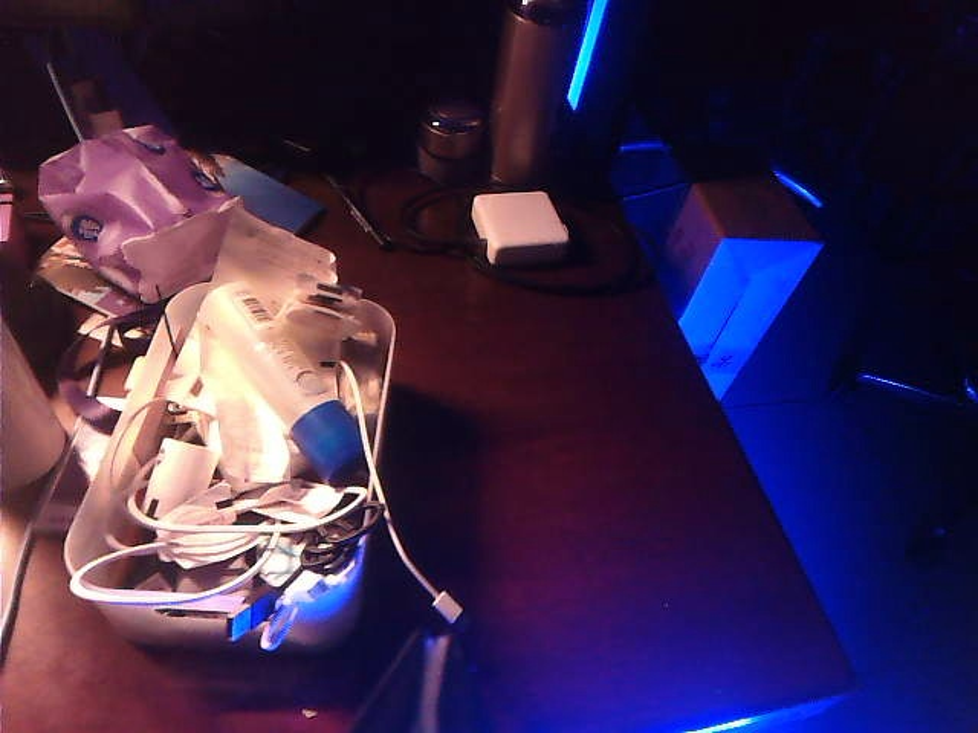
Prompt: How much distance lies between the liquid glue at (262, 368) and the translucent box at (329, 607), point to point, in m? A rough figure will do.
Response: Close to 0.16 m.

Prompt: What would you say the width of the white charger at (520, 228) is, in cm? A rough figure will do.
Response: 9 cm or so.

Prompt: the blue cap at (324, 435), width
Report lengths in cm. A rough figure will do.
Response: I'd say 4 cm.

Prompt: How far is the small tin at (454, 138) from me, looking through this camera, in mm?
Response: Looks like 694 mm.

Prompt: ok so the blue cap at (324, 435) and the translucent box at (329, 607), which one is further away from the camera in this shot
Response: The blue cap sits farther back.

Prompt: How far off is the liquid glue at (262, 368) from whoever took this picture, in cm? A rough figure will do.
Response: About 44 cm.

